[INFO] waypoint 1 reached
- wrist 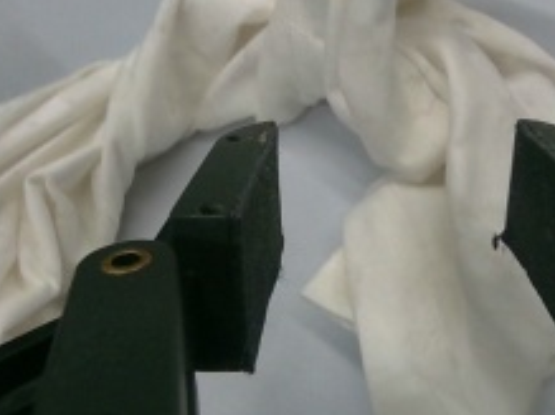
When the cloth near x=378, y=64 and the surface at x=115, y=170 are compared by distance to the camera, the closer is the cloth near x=378, y=64.
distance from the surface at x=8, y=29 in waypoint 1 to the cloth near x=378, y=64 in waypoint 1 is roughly 25.1 centimetres
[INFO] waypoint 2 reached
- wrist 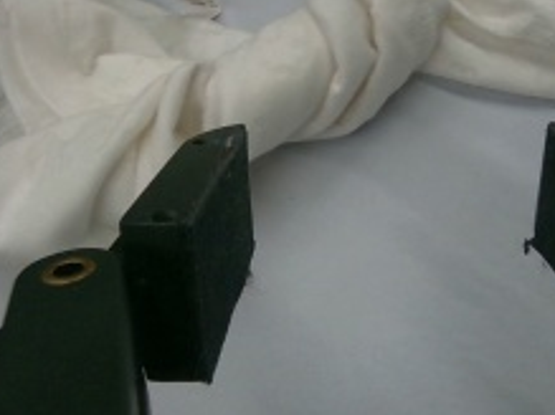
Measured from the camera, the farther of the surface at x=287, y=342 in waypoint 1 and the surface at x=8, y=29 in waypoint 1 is the surface at x=8, y=29 in waypoint 1.
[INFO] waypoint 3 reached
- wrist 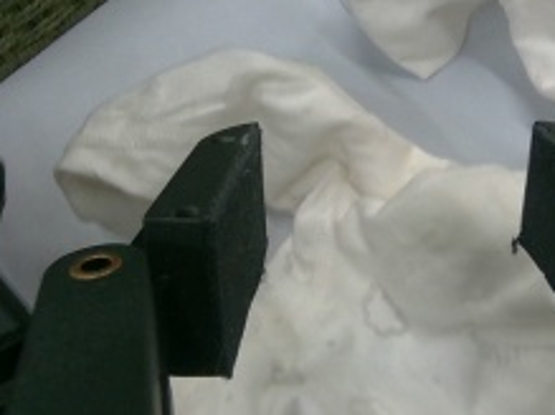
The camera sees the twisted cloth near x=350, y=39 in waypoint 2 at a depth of 15.4 centimetres.
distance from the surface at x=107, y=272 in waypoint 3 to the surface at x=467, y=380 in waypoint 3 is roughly 12.7 centimetres
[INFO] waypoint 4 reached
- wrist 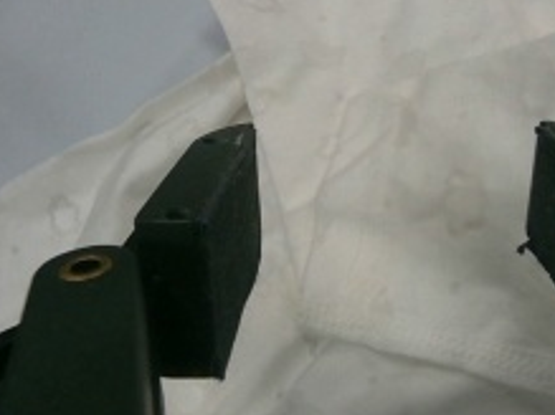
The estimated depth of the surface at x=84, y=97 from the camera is 25.8 centimetres.
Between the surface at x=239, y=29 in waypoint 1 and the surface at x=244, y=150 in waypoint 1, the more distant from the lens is the surface at x=239, y=29 in waypoint 1.
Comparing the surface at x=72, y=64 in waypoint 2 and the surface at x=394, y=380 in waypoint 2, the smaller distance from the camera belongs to the surface at x=394, y=380 in waypoint 2.
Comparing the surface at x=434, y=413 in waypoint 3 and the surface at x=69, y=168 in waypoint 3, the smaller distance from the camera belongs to the surface at x=434, y=413 in waypoint 3.
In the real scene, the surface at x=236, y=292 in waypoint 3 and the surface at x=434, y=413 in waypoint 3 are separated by 10.5 centimetres, point to point.
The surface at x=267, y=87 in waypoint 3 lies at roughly 17.9 centimetres from the camera.
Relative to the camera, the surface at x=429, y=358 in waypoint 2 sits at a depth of 14.7 centimetres.
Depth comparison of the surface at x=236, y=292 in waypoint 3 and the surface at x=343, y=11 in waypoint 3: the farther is the surface at x=343, y=11 in waypoint 3.
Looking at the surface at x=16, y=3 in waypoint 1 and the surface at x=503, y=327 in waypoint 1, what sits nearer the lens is the surface at x=503, y=327 in waypoint 1.
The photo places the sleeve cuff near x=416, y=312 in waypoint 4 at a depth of 14.2 centimetres.
